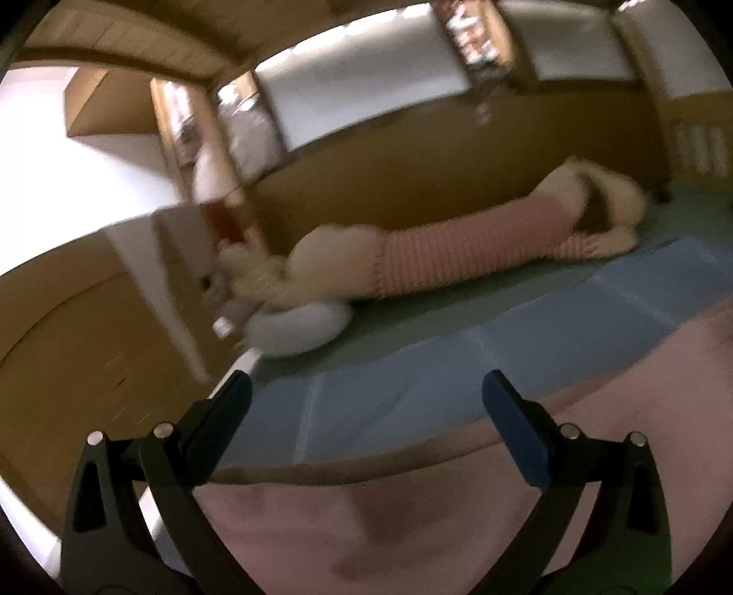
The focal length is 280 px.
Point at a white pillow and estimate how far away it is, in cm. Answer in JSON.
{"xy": [281, 333], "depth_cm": 61.6}
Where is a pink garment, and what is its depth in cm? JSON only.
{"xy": [505, 236], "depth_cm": 59.5}
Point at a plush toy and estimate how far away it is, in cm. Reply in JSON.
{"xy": [357, 261], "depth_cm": 66.1}
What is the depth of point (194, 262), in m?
0.597
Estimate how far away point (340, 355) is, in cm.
57.7
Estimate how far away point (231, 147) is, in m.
0.823
